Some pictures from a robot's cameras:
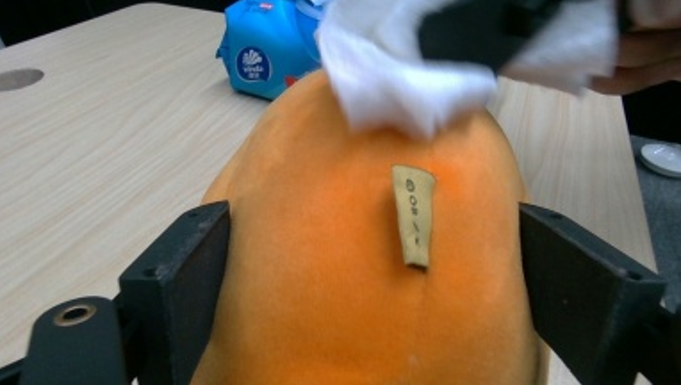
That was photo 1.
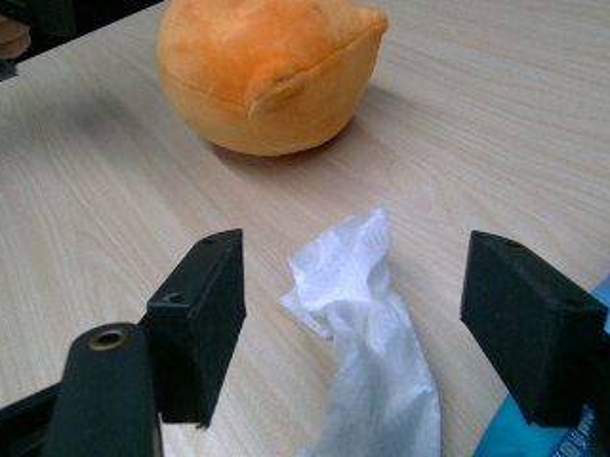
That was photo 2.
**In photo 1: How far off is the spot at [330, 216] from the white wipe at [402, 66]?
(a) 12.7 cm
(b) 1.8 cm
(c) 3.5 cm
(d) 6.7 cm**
c

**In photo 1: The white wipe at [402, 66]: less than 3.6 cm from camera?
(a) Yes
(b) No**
b

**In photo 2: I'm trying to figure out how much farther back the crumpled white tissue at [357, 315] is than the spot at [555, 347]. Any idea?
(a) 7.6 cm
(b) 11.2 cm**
b

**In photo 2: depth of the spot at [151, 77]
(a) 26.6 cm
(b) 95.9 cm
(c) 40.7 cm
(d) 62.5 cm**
c

